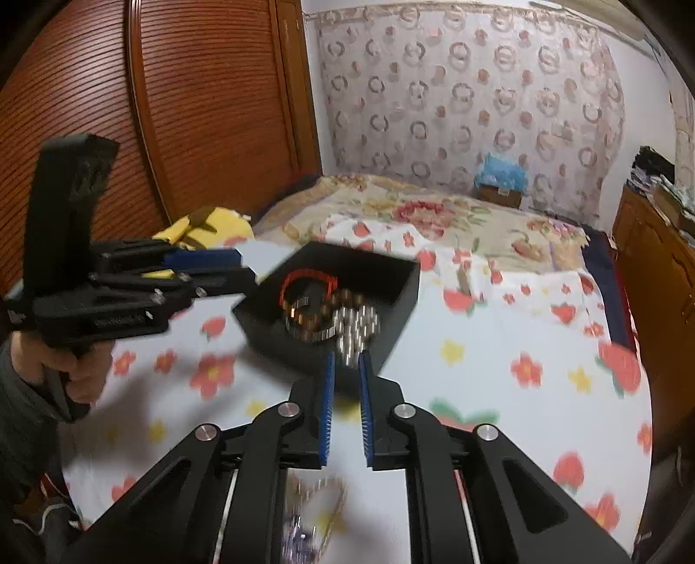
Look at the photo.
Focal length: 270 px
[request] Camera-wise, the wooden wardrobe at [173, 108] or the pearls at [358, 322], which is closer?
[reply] The pearls is the nearer one.
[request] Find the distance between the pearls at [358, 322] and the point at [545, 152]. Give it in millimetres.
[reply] Estimated: 1958 mm.
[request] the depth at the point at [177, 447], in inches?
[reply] That's 2.2 in.
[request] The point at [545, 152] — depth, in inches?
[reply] Its depth is about 49.4 in.
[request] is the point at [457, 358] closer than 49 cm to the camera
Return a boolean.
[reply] true
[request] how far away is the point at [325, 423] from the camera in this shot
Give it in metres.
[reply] 0.079 m or so.
